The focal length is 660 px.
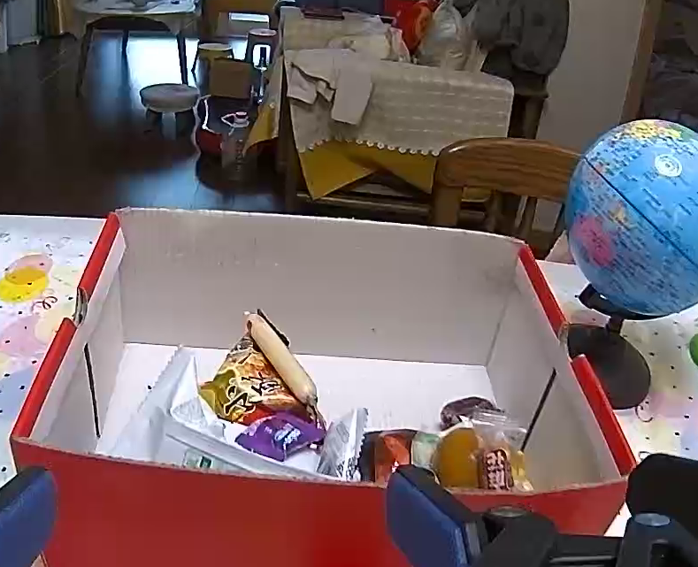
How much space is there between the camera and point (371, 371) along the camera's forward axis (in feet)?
1.573

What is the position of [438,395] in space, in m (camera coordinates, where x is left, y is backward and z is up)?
(-0.065, -0.466, -0.079)

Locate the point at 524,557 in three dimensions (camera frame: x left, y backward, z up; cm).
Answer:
(-2.6, -8.7, -3.8)

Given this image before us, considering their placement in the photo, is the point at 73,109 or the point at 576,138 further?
the point at 73,109

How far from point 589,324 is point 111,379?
0.416 metres

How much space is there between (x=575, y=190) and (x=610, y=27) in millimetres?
1839

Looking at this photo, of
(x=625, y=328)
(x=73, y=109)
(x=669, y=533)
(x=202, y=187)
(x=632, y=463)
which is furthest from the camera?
(x=73, y=109)

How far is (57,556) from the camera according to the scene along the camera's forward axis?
0.929 ft

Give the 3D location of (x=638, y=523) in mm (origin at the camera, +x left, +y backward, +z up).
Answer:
(-50, -98, -38)

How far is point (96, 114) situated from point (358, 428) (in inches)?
120.44

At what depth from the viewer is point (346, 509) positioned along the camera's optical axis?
0.854 ft

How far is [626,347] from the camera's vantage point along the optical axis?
1.726 ft

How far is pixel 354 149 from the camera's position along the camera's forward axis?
2.074 metres

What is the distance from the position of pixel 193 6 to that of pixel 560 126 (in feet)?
7.218

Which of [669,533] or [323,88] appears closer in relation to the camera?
[669,533]

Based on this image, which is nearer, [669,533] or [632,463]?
[669,533]

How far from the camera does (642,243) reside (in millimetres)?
406

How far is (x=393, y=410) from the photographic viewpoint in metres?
0.447

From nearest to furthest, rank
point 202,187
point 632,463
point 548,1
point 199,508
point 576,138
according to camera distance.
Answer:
point 199,508 → point 632,463 → point 548,1 → point 576,138 → point 202,187

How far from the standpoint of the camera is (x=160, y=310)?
0.452 m

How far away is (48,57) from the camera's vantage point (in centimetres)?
381.7

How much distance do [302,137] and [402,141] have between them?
1.003 feet

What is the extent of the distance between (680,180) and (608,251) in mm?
71
